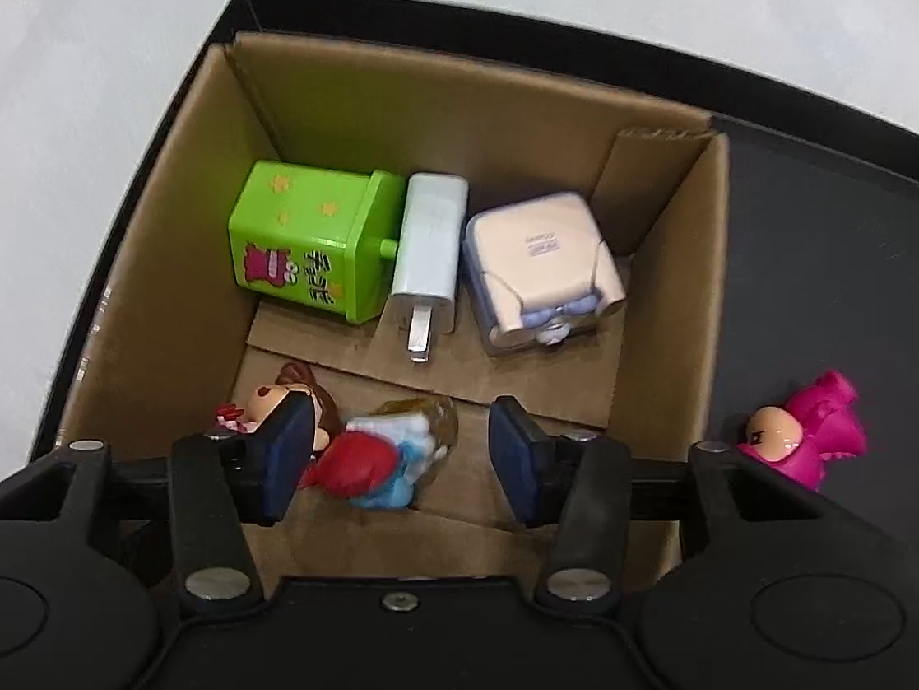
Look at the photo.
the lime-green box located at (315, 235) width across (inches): 2
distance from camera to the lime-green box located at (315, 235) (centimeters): 19
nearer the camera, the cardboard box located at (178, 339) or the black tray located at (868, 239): cardboard box
